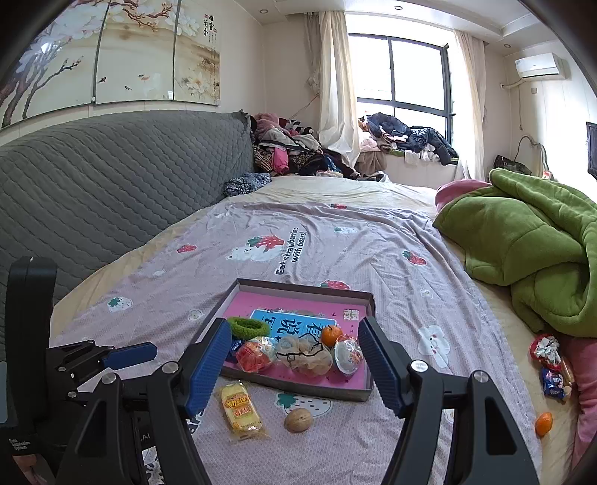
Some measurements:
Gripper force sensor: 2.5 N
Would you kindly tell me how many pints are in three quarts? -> There are six pints in three quarts.
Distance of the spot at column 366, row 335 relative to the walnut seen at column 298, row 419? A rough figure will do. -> 21 cm
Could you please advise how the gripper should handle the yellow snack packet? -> Grip it gently to avoid crushing it.
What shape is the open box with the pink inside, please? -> It is a shallow rectangle.
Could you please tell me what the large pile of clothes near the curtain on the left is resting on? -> The bed
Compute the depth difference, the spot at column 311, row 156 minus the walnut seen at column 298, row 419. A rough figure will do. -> 165 cm
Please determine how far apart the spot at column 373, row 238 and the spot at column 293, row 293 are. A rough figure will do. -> 36 cm
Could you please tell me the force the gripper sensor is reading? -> 2.5 N
